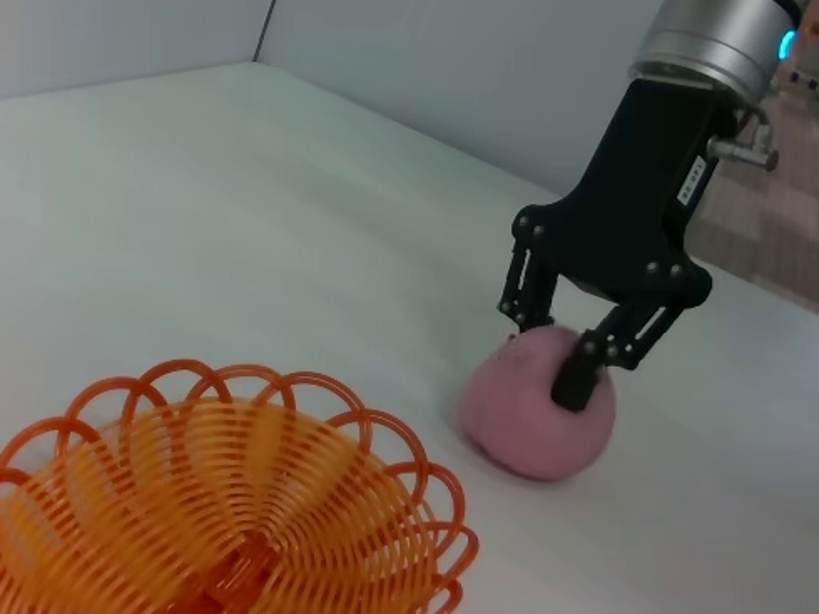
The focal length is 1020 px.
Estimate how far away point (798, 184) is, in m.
3.267
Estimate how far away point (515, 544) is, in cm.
37.8
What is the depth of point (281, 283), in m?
0.513
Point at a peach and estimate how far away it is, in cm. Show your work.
Position in the image: (523, 424)
Opposite edges: (492, 356), (594, 459)
Apparent size = sqrt((594 - 492)^2 + (459 - 356)^2) = 145 px
Physical size: about 5.6 cm
Depth = focal length * physical size / apparent size = 1020 * 5.6 / 145 = 39.4 cm
